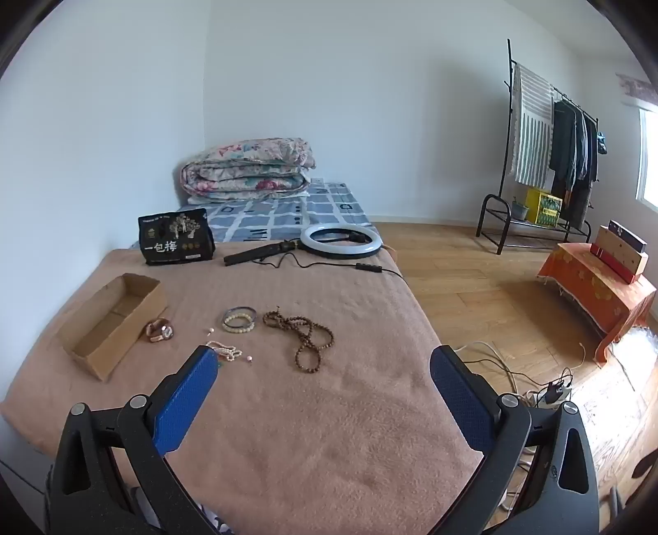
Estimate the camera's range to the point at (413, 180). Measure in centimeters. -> 174 cm
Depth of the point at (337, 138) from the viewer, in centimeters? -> 156 cm
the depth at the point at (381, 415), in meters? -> 0.30 m
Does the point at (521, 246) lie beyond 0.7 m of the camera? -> Yes
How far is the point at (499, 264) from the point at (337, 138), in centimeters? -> 137 cm
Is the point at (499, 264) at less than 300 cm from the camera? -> Yes
